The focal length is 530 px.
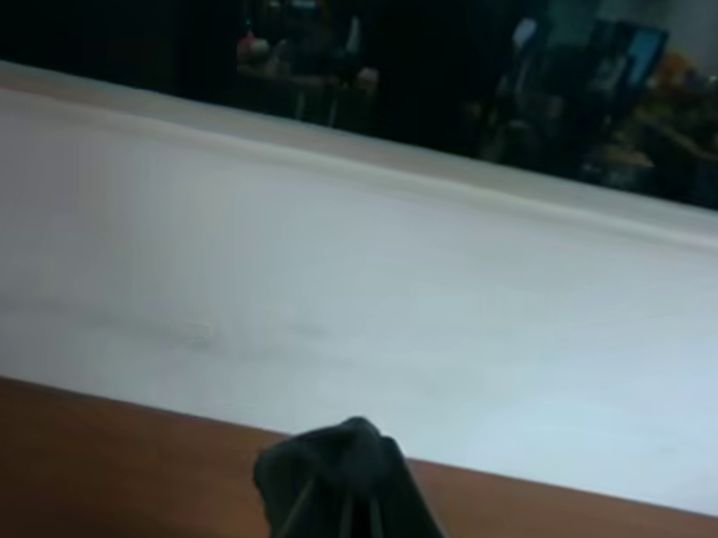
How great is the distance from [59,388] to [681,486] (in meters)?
0.817

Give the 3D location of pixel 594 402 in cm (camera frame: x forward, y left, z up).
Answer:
(60.9, -27.7, -15.7)

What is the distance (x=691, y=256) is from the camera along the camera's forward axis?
511mm

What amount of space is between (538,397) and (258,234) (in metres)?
0.373

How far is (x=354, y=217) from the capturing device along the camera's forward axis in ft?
1.720

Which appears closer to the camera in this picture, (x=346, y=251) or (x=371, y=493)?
(x=371, y=493)

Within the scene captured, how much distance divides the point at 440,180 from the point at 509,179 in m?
0.072

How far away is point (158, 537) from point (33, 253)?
333 millimetres

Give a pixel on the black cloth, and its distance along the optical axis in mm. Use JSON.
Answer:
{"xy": [352, 503], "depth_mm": 70}

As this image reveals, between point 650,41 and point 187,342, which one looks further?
point 187,342

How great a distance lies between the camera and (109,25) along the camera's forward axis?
0.533m

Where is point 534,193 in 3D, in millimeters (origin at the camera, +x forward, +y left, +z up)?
(507, -170, 73)

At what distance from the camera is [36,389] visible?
2.198 ft

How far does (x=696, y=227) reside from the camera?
50.8 cm

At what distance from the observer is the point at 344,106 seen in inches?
21.62

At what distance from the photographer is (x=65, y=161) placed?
52.5cm

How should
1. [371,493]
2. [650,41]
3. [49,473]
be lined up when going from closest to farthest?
[371,493]
[650,41]
[49,473]

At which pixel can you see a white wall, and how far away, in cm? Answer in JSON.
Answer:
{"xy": [414, 294], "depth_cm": 56.1}

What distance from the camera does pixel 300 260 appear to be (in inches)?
21.81
